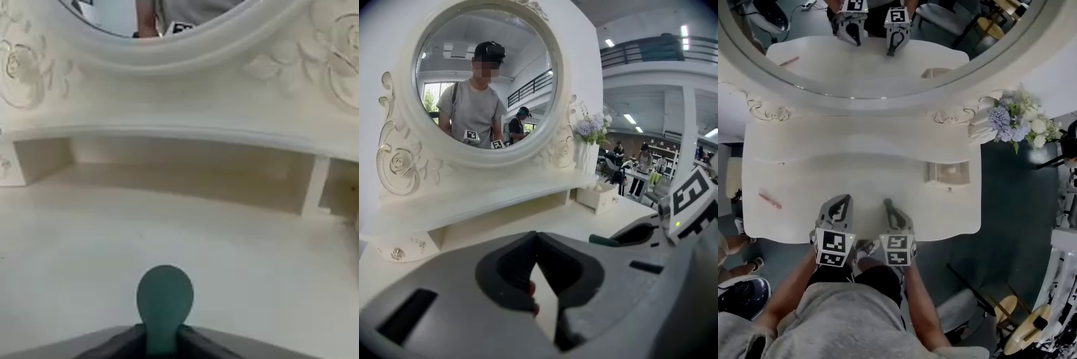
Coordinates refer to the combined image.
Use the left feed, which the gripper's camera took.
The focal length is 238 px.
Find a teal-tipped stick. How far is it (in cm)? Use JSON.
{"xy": [166, 298], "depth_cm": 9.6}
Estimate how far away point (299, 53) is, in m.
0.24
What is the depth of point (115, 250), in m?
0.22
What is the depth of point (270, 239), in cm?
21.7
